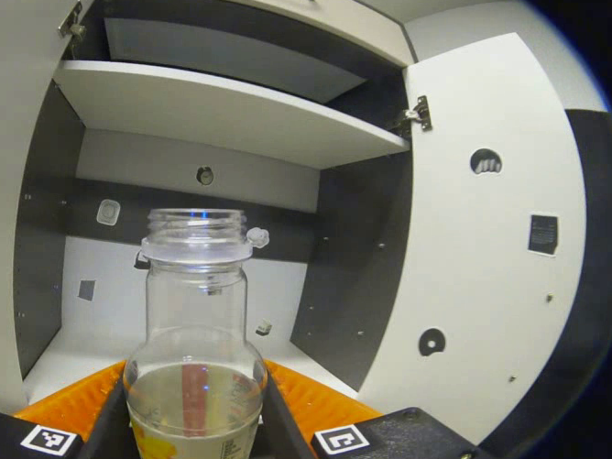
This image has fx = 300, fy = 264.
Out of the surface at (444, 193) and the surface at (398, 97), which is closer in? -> The surface at (444, 193), it seems.
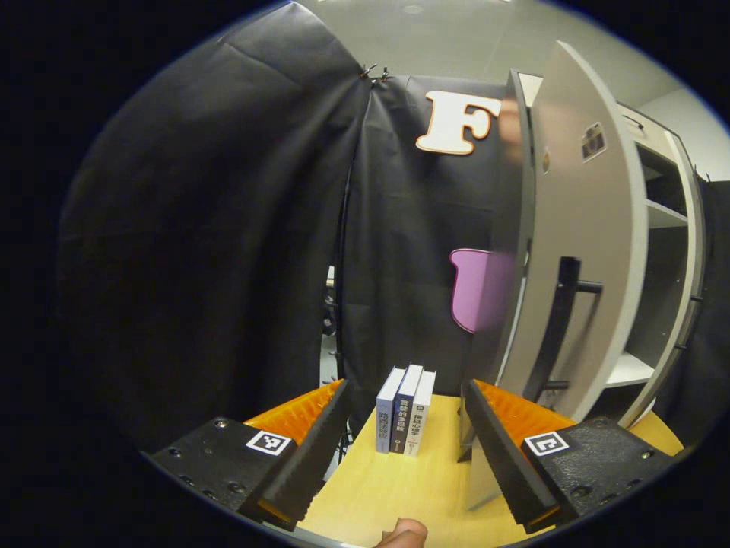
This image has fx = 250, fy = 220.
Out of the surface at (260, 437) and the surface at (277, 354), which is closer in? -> The surface at (260, 437), it seems.
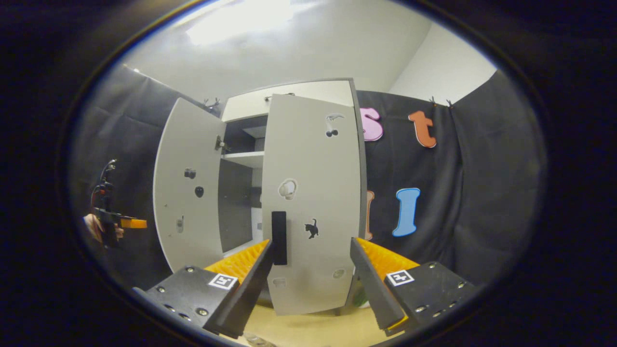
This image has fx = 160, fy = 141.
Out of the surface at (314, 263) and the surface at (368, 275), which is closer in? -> The surface at (368, 275), it seems.
